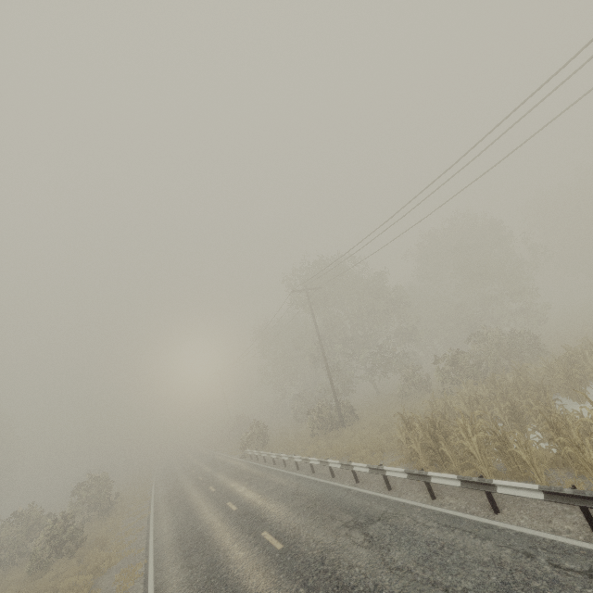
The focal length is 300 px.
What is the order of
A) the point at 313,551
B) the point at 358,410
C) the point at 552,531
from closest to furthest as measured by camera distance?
1. the point at 552,531
2. the point at 313,551
3. the point at 358,410

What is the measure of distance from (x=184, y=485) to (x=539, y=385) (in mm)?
24882

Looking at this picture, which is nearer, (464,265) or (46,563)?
(46,563)

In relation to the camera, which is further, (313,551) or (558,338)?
(558,338)

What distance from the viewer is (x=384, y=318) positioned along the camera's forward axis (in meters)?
32.1

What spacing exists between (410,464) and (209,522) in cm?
935

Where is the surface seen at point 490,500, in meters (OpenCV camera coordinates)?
(4.83, 5.09, 7.38)

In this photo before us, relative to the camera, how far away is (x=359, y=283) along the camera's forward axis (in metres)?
34.8

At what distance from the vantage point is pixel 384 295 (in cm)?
3281

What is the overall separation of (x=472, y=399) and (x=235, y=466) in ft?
62.4

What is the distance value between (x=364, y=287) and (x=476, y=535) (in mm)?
29043

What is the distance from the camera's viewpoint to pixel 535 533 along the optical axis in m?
6.12

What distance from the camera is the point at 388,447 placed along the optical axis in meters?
15.1

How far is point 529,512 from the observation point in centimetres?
700

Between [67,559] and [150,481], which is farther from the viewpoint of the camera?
[150,481]

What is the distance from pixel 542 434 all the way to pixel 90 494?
1172 inches

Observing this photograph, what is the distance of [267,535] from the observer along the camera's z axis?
10117 millimetres

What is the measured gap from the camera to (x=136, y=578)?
11039 millimetres

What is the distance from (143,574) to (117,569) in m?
2.75

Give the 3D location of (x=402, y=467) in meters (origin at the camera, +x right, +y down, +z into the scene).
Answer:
(4.39, 7.08, 12.28)

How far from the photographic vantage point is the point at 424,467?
11.0 metres

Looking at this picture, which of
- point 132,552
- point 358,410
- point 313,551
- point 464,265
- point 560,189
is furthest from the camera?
point 560,189
